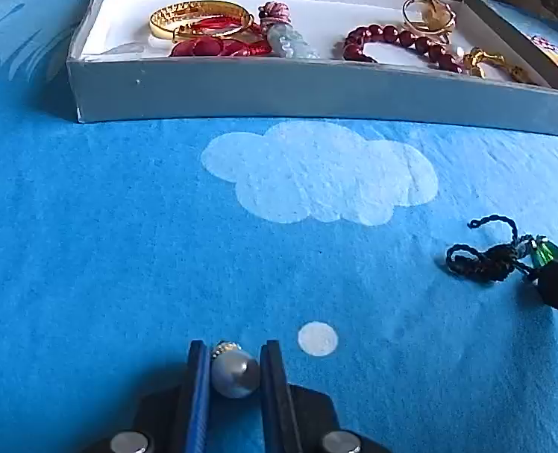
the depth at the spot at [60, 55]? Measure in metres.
0.237 m or so.
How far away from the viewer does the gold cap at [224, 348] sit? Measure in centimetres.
I'd estimate 12.4 cm.
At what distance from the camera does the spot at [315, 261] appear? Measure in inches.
It's 6.3 in away.
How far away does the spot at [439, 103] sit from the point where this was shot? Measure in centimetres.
That's 22.2 cm.
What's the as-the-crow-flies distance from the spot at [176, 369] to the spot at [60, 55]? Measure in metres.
0.206 m or so.
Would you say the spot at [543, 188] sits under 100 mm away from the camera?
No.
